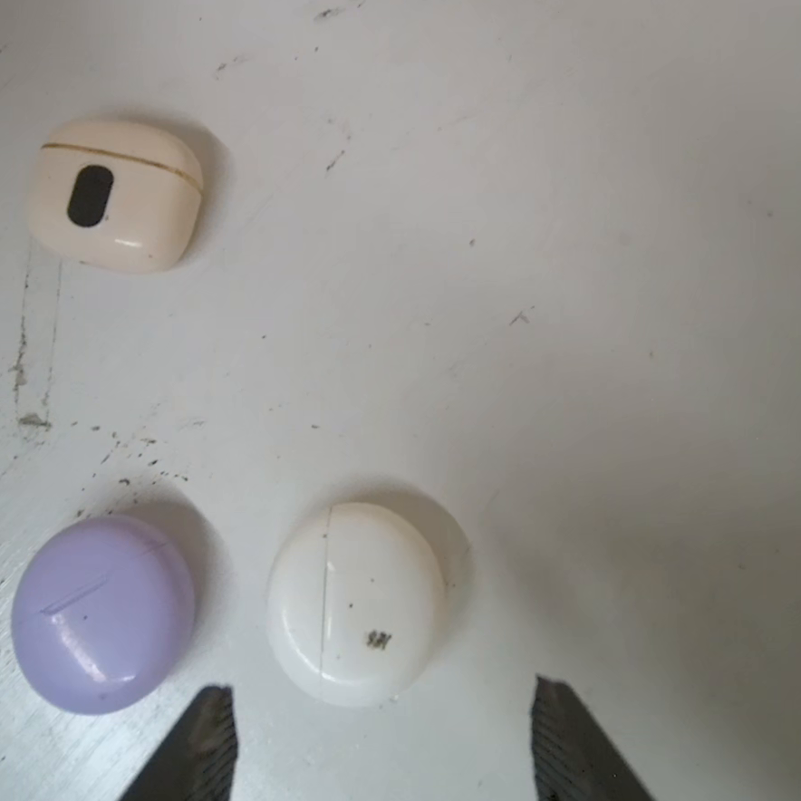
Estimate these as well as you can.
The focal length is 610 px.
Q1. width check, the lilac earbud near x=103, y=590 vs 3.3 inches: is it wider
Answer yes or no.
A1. no

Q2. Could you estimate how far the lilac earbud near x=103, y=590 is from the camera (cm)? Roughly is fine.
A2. 17

